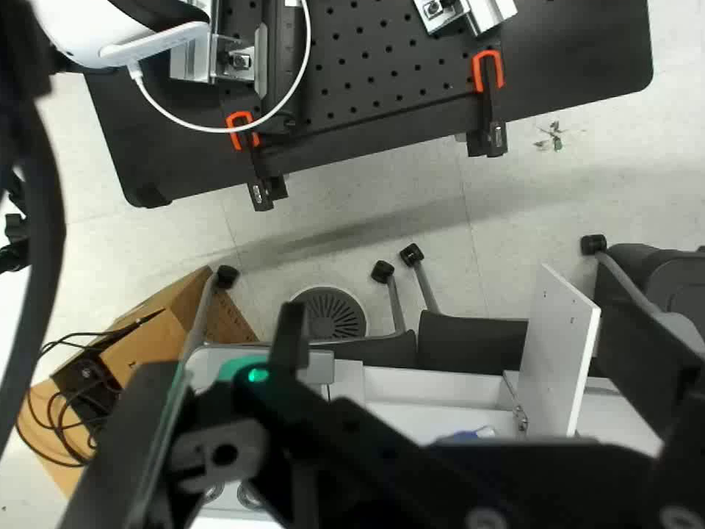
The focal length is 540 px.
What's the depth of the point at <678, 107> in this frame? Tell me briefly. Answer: The camera is separated from the point at <678, 107> by 1.30 metres.
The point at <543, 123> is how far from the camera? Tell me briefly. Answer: In camera coordinates, the point at <543, 123> has a depth of 1.32 metres.
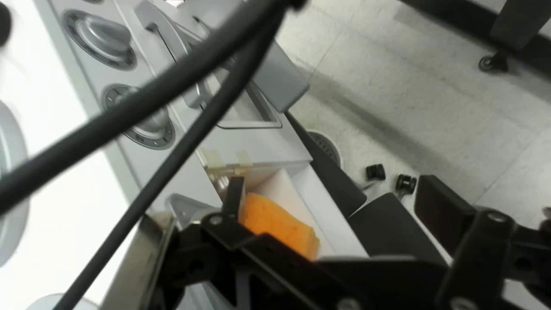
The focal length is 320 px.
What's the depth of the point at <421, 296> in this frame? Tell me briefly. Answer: The camera is separated from the point at <421, 296> by 0.08 metres.
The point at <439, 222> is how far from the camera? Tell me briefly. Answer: In camera coordinates, the point at <439, 222> has a depth of 0.14 metres.
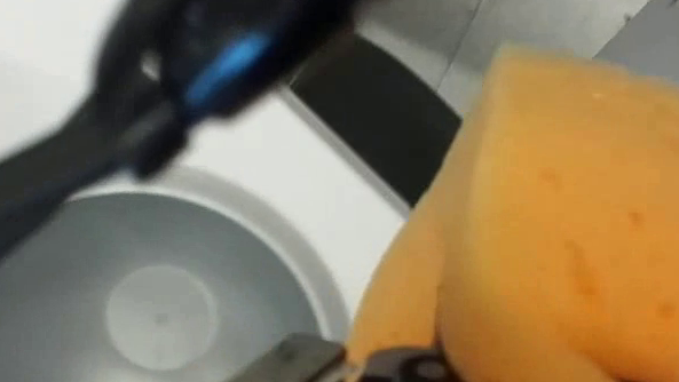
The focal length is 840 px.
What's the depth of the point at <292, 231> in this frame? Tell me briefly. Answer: The camera is separated from the point at <292, 231> by 0.31 metres.
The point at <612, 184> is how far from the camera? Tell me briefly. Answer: In camera coordinates, the point at <612, 184> has a depth of 0.13 metres.
